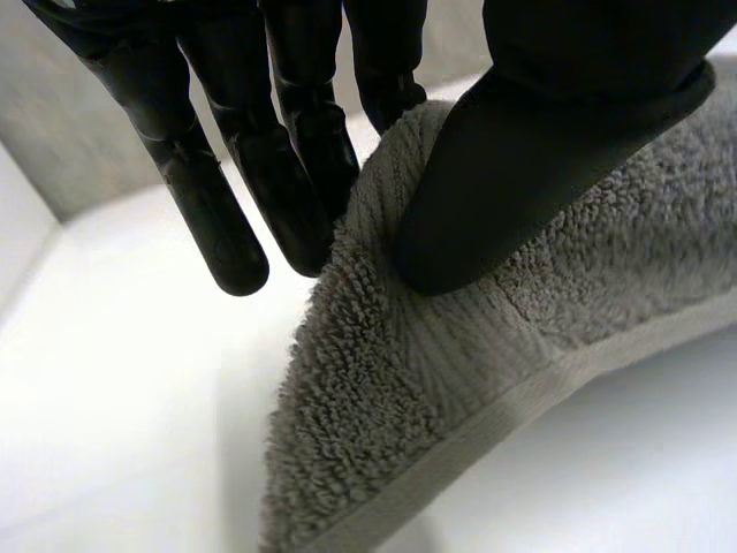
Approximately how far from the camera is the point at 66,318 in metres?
0.43

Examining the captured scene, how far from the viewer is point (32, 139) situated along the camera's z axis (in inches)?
23.85

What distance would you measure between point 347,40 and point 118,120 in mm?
344

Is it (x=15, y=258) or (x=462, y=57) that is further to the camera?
(x=462, y=57)

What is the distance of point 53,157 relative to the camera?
0.62 metres

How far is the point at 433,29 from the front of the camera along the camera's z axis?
27.00 inches

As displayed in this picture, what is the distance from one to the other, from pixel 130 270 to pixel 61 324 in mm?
85

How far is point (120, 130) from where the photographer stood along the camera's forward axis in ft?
2.07

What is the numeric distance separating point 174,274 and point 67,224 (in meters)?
0.31

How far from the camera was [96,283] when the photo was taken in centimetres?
47.5

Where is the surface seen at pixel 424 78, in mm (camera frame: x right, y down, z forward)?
(88, -322, 720)

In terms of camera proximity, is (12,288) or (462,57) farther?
(462,57)

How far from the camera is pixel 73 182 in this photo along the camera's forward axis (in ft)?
2.11

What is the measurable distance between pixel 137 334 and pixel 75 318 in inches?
3.77

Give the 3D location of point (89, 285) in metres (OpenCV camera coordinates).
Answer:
(-0.298, 0.005, 0.477)

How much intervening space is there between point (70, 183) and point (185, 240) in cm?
27.4

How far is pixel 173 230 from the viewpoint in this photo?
0.54 meters

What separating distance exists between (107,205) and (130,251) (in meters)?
0.19

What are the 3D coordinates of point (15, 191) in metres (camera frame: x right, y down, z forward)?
(-0.455, -0.114, 0.576)

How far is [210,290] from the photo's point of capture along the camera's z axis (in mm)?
414
